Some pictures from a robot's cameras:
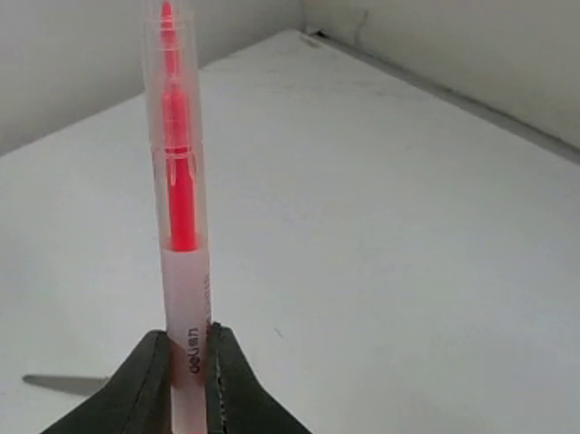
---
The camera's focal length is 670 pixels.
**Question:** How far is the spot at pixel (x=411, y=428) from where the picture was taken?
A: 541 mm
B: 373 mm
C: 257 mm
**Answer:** B: 373 mm

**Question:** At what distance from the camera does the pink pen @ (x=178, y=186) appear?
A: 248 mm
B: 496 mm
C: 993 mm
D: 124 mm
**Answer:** D: 124 mm

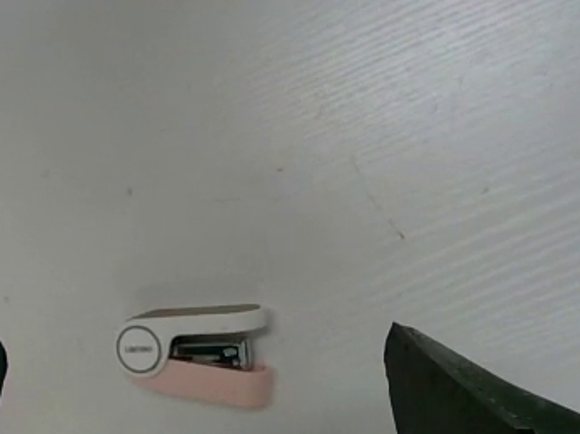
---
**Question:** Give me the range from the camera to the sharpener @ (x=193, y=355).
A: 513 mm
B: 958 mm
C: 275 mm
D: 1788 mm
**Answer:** C: 275 mm

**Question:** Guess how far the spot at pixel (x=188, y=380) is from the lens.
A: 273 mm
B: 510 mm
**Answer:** A: 273 mm

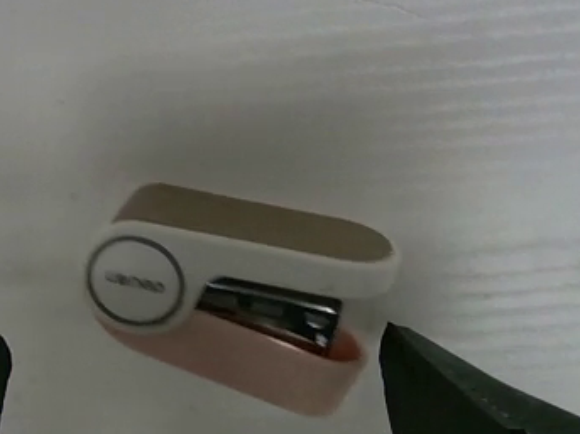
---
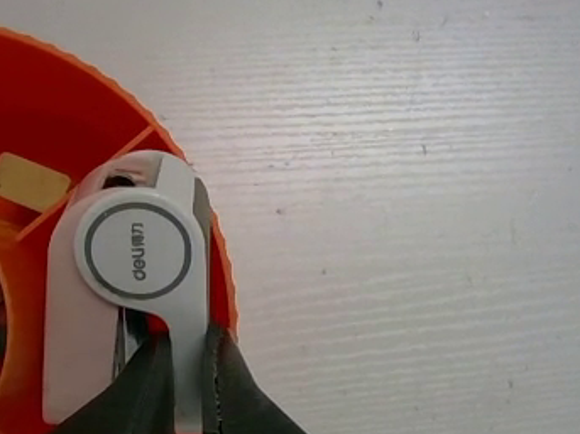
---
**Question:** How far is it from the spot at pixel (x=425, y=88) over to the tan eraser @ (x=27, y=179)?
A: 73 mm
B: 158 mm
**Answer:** B: 158 mm

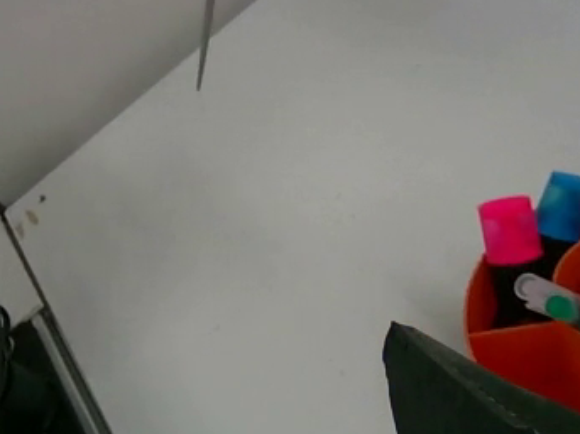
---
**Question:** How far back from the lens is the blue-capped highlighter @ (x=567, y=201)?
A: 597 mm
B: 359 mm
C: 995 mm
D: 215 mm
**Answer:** B: 359 mm

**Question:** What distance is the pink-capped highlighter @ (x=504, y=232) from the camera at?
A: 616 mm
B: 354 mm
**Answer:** B: 354 mm

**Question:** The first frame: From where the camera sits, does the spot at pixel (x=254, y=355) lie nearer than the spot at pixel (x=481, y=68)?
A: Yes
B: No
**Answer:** A: Yes

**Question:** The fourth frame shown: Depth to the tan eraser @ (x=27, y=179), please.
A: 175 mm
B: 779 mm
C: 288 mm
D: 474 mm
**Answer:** A: 175 mm

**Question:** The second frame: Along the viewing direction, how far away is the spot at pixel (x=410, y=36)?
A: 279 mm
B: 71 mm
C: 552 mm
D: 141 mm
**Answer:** A: 279 mm

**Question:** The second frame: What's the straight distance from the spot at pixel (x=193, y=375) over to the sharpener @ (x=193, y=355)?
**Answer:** 8 mm

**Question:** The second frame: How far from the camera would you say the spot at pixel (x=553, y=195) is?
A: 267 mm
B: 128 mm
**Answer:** A: 267 mm

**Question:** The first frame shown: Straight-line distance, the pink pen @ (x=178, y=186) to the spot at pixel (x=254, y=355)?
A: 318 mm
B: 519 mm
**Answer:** A: 318 mm

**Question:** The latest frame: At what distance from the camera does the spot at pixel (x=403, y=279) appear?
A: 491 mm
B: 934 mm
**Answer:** A: 491 mm

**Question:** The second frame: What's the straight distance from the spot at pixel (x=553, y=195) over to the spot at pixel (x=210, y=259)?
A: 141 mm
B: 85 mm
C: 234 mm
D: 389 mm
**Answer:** A: 141 mm

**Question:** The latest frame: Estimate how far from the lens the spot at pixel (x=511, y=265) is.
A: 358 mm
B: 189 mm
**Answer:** A: 358 mm

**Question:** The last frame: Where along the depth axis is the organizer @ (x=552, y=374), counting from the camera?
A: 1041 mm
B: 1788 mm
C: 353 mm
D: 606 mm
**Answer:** C: 353 mm

